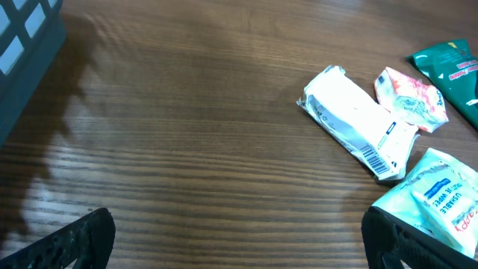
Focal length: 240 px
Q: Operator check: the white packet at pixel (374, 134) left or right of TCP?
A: Right.
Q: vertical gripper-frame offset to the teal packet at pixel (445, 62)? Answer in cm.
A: 1.5 cm up.
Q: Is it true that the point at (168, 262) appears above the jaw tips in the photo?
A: No.
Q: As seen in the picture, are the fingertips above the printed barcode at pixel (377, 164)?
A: No.
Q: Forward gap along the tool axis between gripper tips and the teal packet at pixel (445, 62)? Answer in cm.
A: 27.8 cm.
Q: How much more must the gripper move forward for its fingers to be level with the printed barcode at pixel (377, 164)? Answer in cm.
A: 12.5 cm.
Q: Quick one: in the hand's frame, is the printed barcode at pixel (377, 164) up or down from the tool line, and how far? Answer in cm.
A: 5.4 cm down.
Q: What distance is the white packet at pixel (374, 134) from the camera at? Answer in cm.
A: 23.6 cm.
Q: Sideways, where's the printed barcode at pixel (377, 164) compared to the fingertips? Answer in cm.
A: 13.2 cm to the right.
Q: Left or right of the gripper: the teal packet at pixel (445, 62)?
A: Right.
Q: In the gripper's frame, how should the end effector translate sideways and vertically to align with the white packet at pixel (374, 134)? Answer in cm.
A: 13.2 cm to the right / 3.2 cm down.
